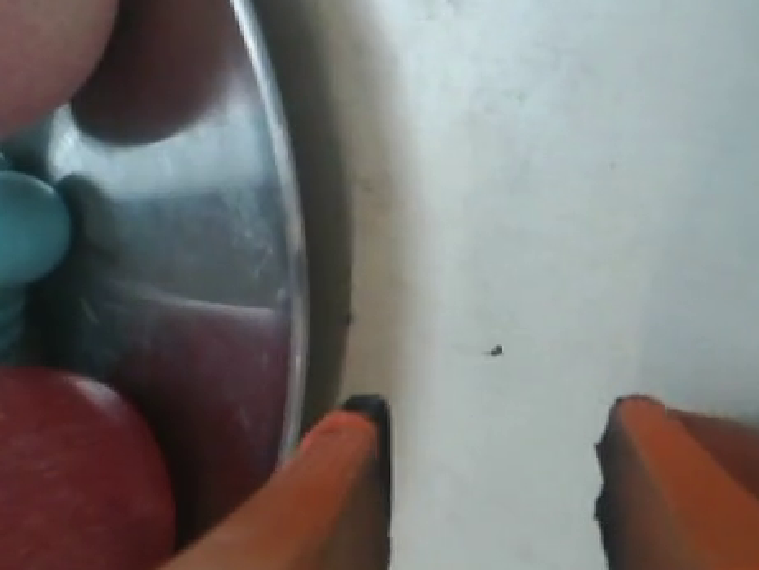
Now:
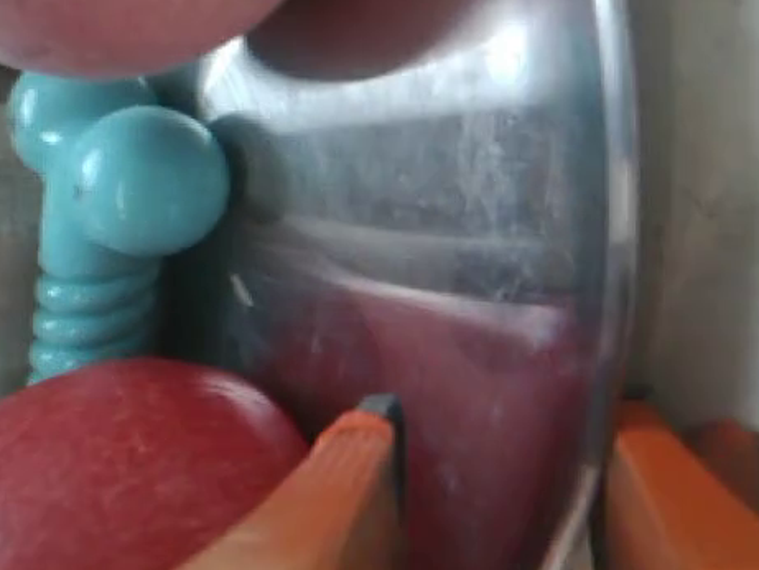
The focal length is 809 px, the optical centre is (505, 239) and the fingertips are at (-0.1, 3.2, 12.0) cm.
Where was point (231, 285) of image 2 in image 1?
[81, 308]
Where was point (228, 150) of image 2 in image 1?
[69, 202]
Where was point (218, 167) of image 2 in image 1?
[60, 215]
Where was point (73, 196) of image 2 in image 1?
out of view
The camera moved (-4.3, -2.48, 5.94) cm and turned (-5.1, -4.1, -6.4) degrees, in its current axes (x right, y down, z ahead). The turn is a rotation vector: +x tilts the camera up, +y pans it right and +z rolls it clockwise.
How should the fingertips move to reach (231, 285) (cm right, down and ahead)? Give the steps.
Match in image 1: (81, 308)
Lens distortion: small
Corrected for the turn = (81, 308) rotated by (5.1, 4.1, 6.4) degrees = (152, 192)
Shift in y = 192 - 285 = -93 px
Pixels from centre = 192 - 239 = -47 px
Depth = (focal length * move down - pixels from centre * move ahead) / shift = (809 * (-2.48) - (-47) * 5.94) / (-93) = (-2006.32 - (-279.18)) / (-93) = -1727.14 / (-93) = 18.6 cm
Right of the camera = (x - centre x) * depth / focal length = (231 - 505) * 18.6 / 809 = -6.3 cm
Down from the camera = (y - centre y) * depth / focal length = (285 - 239) * 18.6 / 809 = 1.1 cm
From the fingertips = (right, down, depth) - fingertips = (-6.3, 1.1, 18.6) - (-0.1, 3.2, 12.0) = (-6.2, -2.1, 6.6) cm
Between the fingers? no
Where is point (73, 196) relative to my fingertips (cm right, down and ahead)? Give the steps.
Match in image 1: out of view, so can't triangulate
Depth by eye ≈ 16.6 cm
Right of the camera = (x - centre x) * depth / focal length = (73 - 505) * 16.6 / 809 = -8.9 cm
Down from the camera = (y - centre y) * depth / focal length = (196 - 239) * 16.6 / 809 = -0.9 cm
From the fingertips = (right, down, depth) - fingertips = (-8.9, -0.9, 16.6) - (-0.1, 3.2, 12.0) = (-8.8, -4.1, 4.6) cm
Between the fingers? no
